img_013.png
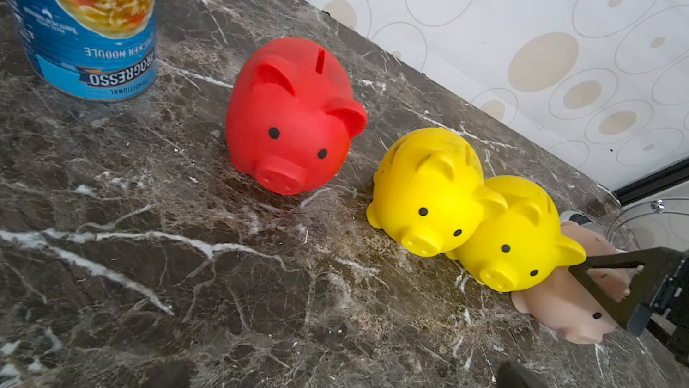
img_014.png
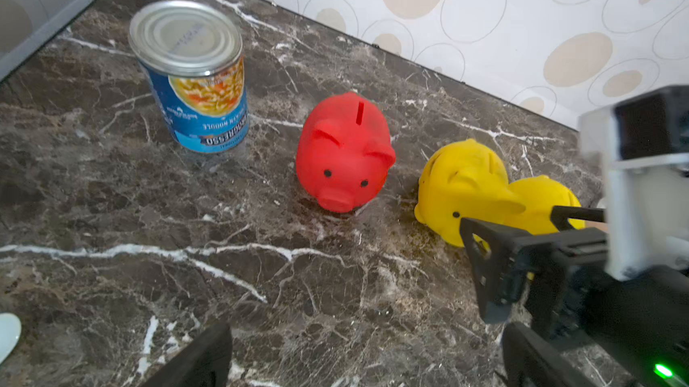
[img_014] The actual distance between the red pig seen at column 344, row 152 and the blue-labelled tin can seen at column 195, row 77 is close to 136mm.
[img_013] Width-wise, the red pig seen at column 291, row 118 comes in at 93mm.
